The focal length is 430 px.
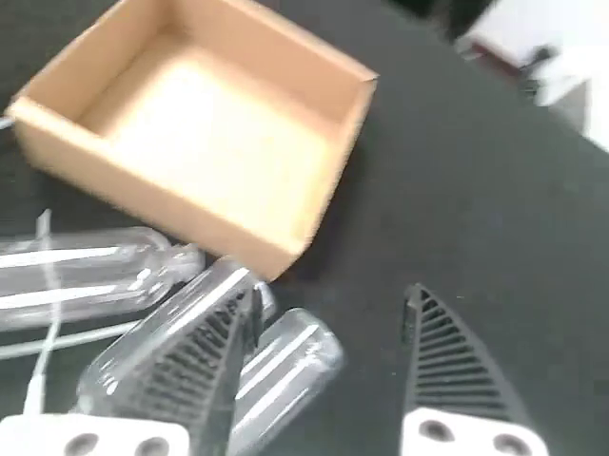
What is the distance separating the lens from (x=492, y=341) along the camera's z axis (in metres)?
0.29

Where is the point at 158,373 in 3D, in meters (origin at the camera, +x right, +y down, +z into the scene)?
(-0.030, 0.032, 0.091)

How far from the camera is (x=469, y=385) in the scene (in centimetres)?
8.8

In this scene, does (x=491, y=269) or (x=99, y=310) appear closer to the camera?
(x=99, y=310)

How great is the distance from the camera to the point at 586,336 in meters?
0.31

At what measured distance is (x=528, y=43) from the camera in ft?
4.63

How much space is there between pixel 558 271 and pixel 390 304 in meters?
0.15

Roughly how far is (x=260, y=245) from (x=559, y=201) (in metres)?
0.27

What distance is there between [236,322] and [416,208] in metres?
0.23

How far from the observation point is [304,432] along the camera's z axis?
0.763 feet

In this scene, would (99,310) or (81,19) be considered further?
(81,19)

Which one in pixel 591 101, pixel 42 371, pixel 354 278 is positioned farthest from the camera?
pixel 591 101

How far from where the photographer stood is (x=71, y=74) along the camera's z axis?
0.24 m

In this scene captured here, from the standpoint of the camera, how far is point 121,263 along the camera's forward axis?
0.23 meters

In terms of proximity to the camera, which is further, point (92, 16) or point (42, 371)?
point (92, 16)

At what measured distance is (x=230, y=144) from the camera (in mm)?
284

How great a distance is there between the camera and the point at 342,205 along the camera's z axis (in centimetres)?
29.2

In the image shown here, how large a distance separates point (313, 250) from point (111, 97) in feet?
0.52

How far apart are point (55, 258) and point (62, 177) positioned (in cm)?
4.9

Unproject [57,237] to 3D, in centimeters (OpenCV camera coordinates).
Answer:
(-12.7, 0.7, 22.7)

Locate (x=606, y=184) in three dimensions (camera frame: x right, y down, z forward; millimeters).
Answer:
(269, -34, 378)

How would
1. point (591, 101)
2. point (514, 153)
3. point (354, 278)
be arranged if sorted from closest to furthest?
point (354, 278) < point (514, 153) < point (591, 101)

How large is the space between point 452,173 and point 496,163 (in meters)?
0.04
